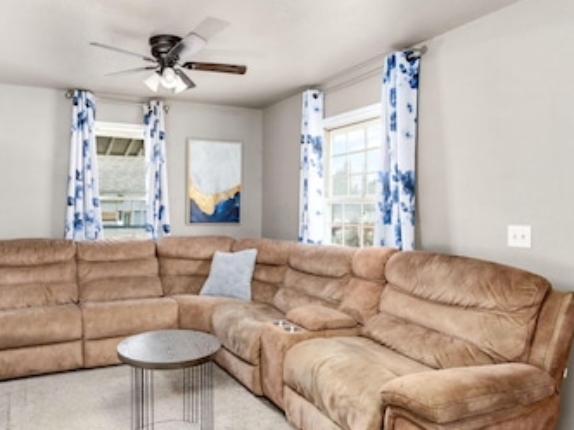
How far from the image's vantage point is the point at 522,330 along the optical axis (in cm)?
246

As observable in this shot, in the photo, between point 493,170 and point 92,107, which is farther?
point 92,107

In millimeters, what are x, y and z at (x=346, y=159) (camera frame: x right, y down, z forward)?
(551, -545, 4631)

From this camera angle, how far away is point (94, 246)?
4305mm

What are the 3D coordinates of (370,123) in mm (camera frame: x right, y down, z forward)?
(731, -838, 4326)

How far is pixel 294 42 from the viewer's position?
3432mm

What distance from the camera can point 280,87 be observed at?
4.70m

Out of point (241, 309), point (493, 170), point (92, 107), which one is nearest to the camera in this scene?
point (493, 170)

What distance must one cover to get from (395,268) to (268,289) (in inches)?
56.7

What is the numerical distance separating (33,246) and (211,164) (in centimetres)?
217

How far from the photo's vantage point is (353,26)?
10.5 feet

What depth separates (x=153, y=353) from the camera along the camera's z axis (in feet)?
8.19

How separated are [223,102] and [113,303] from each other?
2647mm

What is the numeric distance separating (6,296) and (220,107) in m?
3.08

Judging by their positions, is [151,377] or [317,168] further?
[317,168]

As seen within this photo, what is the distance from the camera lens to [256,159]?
224 inches

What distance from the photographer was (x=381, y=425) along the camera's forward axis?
212 centimetres

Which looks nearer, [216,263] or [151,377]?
[151,377]

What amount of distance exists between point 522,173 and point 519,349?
41.8 inches

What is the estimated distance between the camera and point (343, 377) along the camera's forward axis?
7.85ft

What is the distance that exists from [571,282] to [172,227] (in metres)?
3.78

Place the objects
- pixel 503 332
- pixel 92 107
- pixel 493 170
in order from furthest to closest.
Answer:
pixel 92 107 > pixel 493 170 > pixel 503 332

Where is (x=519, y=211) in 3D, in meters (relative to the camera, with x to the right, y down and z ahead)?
(1.35, -0.02, 2.93)
